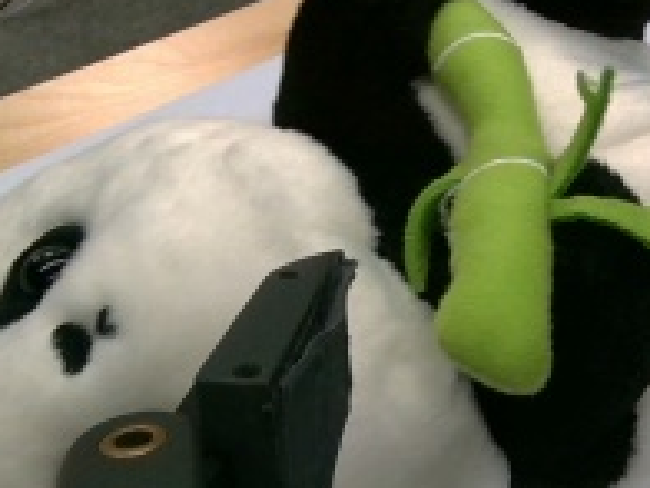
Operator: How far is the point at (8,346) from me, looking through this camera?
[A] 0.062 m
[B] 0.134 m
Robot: [B] 0.134 m
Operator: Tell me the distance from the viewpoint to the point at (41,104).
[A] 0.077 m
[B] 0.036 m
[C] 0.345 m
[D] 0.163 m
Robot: [C] 0.345 m
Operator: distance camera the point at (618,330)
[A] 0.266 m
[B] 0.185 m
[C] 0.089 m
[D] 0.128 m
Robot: [D] 0.128 m
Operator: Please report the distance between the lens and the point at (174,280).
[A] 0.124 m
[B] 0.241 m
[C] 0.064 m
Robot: [A] 0.124 m
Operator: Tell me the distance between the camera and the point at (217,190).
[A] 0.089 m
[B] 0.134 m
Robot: [B] 0.134 m
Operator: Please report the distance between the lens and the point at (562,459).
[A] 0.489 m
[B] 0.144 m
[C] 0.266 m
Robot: [B] 0.144 m
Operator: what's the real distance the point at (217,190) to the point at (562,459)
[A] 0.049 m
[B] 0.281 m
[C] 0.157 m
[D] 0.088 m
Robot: [D] 0.088 m
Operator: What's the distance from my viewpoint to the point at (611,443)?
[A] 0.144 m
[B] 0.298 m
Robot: [A] 0.144 m
